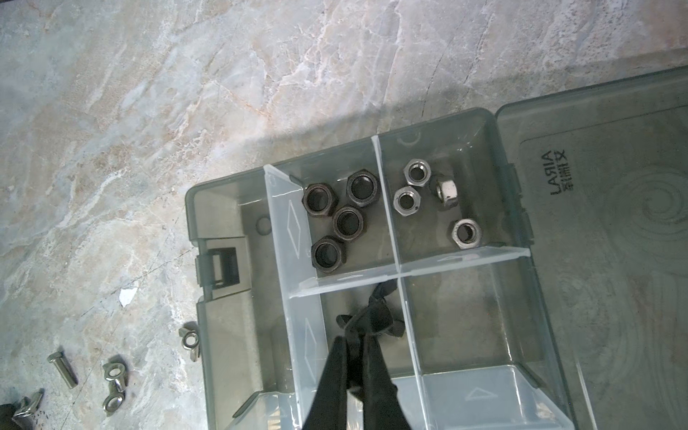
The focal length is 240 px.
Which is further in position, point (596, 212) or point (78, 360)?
point (78, 360)

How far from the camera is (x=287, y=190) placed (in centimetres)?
16.6

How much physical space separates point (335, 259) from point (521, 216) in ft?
0.385

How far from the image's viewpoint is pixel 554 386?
12.3 cm

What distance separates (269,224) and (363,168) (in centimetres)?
8.8

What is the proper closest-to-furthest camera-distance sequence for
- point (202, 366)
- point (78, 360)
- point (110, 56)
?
point (202, 366), point (78, 360), point (110, 56)

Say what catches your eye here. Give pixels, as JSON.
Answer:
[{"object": "black wing nut", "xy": [379, 316]}]

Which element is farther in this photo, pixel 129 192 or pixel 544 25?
pixel 129 192

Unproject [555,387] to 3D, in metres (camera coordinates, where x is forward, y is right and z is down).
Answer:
(0.122, 0.106, 0.082)

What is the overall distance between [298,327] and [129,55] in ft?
0.994

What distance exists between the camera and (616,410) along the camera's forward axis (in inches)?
5.89

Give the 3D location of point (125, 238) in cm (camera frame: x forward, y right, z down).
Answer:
(22.4, -20.6, 2.2)

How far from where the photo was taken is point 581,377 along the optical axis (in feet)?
0.506

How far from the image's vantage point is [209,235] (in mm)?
167

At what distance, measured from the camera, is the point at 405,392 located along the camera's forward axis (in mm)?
165

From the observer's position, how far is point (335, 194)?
0.187 m

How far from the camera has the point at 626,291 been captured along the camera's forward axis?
15.4 cm

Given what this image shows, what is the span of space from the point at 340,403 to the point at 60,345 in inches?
12.37
